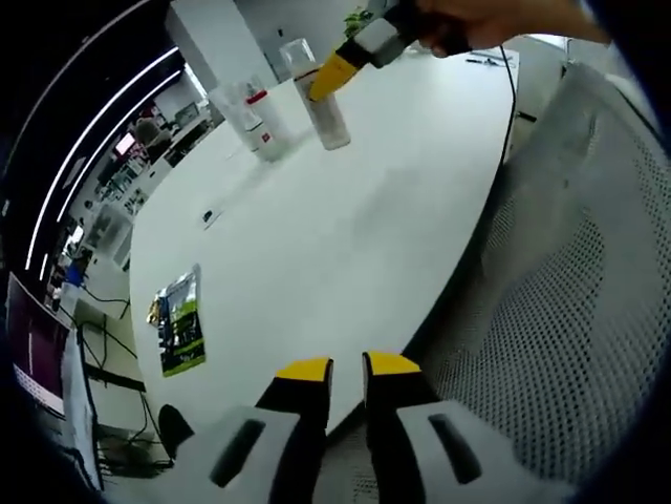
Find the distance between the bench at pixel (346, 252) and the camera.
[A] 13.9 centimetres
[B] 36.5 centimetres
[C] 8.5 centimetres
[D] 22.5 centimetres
D
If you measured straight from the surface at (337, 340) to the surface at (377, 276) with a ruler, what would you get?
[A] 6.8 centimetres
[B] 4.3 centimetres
A
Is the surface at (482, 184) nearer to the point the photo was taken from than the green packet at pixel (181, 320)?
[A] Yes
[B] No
A
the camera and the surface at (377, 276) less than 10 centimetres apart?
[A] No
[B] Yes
A
